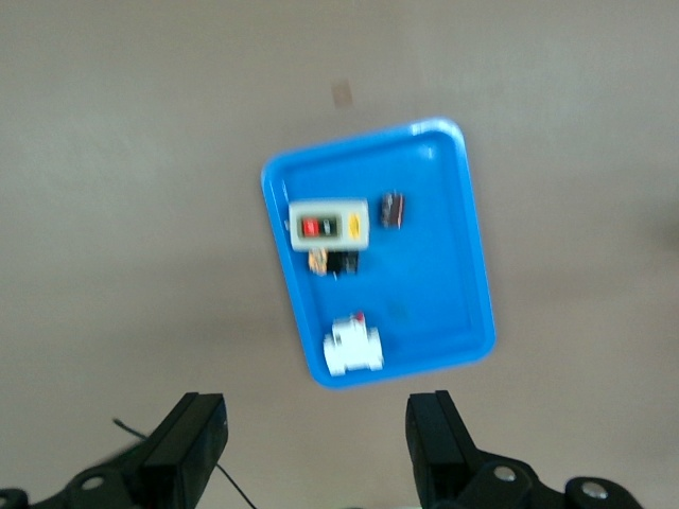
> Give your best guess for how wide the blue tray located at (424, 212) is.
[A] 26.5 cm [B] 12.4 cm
A
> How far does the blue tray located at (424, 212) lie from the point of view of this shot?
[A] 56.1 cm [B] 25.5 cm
A
